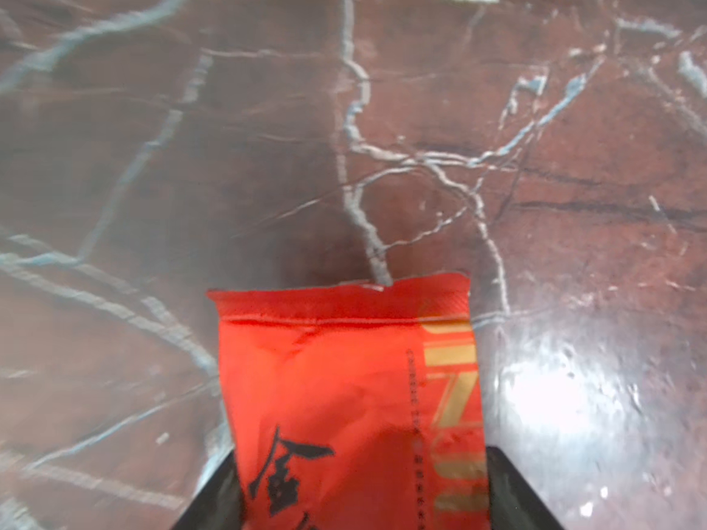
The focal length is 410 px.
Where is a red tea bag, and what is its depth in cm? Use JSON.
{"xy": [356, 423], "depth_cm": 8.2}
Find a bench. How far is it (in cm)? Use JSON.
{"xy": [602, 186], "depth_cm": 10.2}
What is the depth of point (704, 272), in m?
0.10
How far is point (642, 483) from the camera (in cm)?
11.1
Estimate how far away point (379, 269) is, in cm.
11.1
